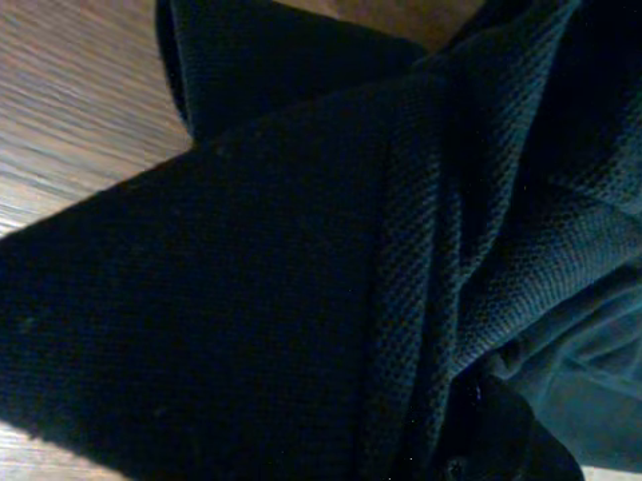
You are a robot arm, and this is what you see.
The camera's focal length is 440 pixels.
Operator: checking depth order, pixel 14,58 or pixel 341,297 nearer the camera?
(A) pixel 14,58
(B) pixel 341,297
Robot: (B)
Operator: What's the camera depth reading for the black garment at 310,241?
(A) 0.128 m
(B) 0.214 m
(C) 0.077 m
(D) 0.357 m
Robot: (C)
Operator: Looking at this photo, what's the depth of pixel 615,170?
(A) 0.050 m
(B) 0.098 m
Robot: (B)
